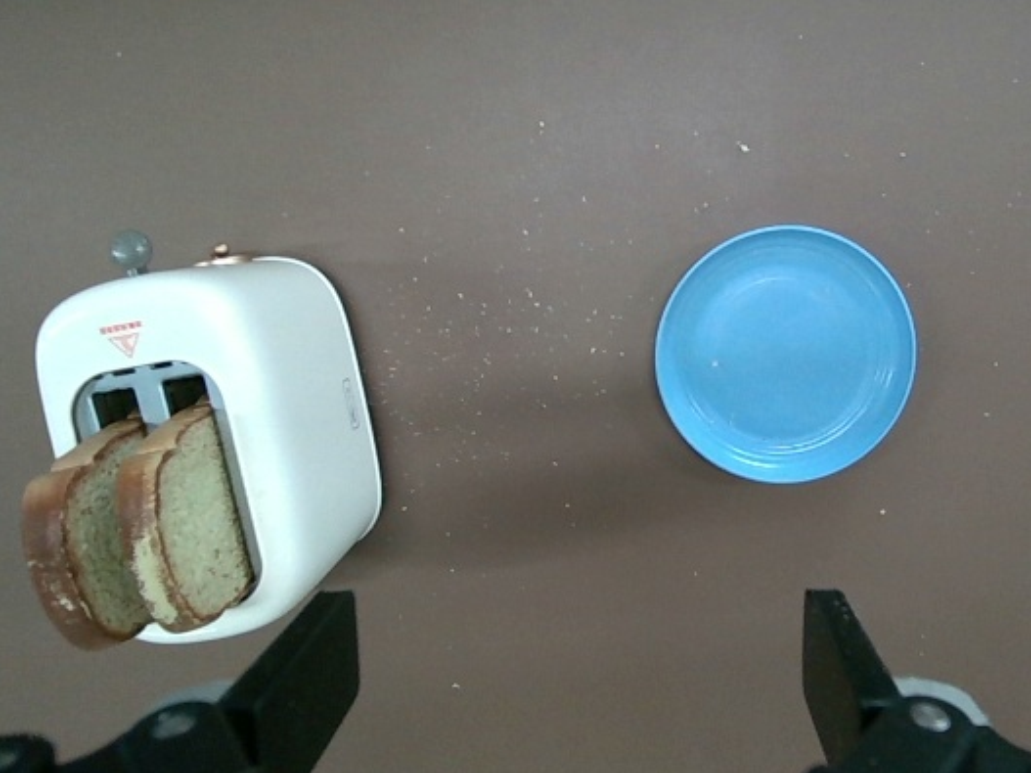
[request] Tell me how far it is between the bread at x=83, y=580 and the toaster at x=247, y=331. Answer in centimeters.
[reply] About 14.7 centimeters
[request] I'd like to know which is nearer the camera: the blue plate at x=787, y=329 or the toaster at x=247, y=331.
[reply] The toaster
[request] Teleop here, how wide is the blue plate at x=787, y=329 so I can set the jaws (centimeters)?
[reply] About 19.7 centimeters
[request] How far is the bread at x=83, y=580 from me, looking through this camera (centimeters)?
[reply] About 37.2 centimeters
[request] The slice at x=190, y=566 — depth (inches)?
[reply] About 15.3 inches
